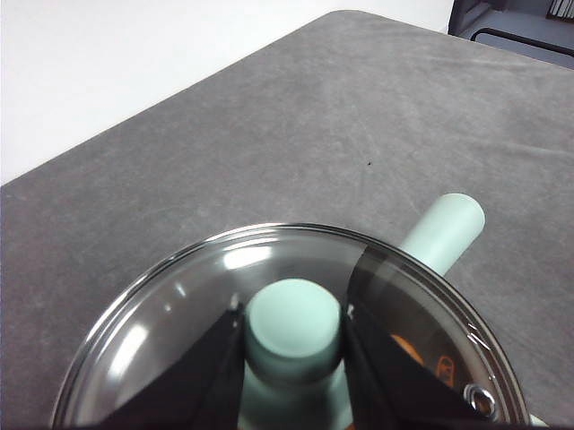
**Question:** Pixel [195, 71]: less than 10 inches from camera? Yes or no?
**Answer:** no

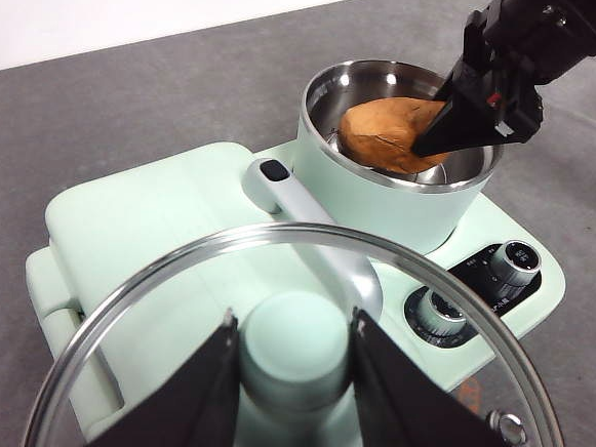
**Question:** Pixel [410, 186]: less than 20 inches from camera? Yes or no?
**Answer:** yes

